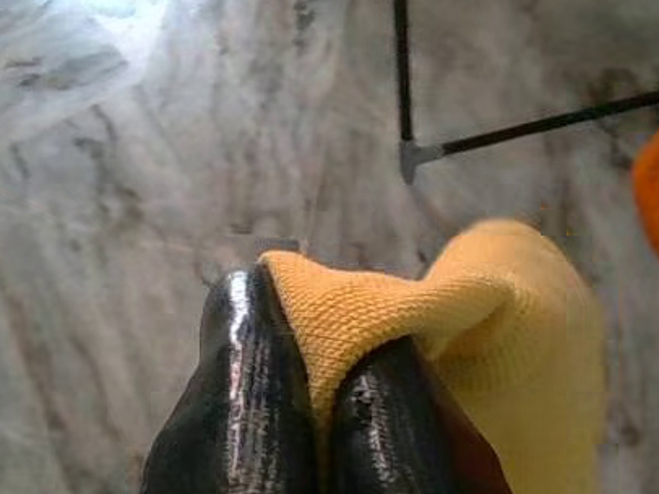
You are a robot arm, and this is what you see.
### How much more remote from the camera is the spot at pixel [103, 333] than the cloth at [497, 325]? A rough figure will do.
Just about 71 centimetres.

### How much more remote from the camera is the spot at pixel [148, 4] than the spot at pixel [78, 171]? A rough figure will do.
Just about 18 centimetres.

### How much more remote from the camera is the spot at pixel [245, 47] than the spot at pixel [210, 190]? A rough figure will do.
Just about 14 centimetres.

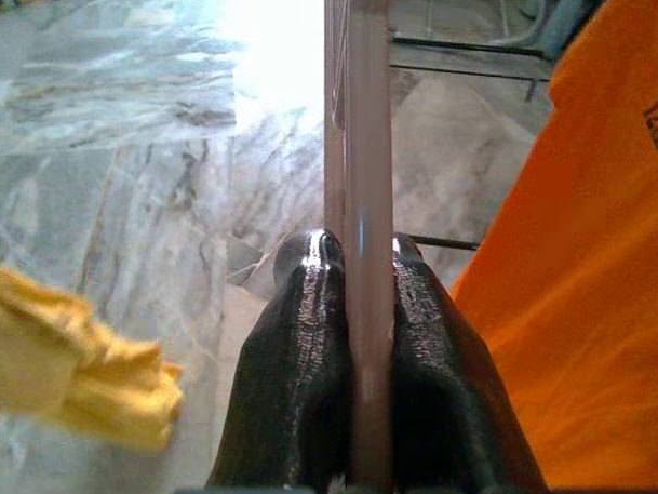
### How much more remote from the camera is the spot at pixel [289, 157] than the spot at pixel [244, 302]? A rough figure will do.
Just about 23 centimetres.

### How much more remote from the camera is the spot at pixel [160, 170] than the spot at pixel [387, 117]? A rough figure will do.
Just about 102 centimetres.

### How much more remote from the camera is the spot at pixel [178, 81] than the spot at pixel [267, 183]? A rough figure will do.
Just about 22 centimetres.

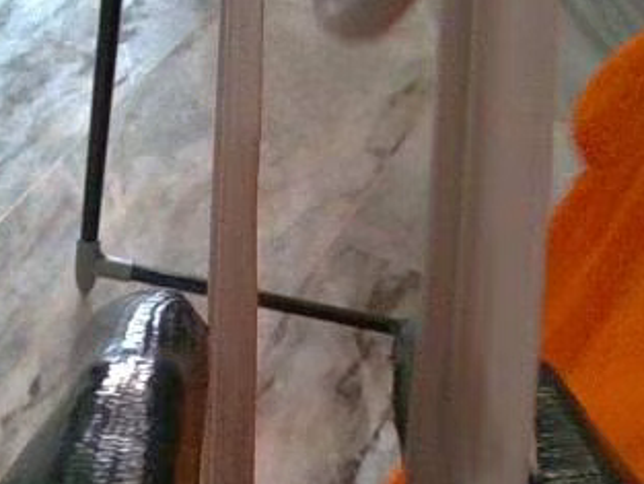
### How much more remote from the camera is the spot at pixel [17, 151] than the spot at pixel [142, 367]? A rough figure will do.
Just about 85 centimetres.

### How much more remote from the camera is the spot at pixel [334, 316] than the spot at pixel [202, 340]? A rough figure will do.
Just about 79 centimetres.

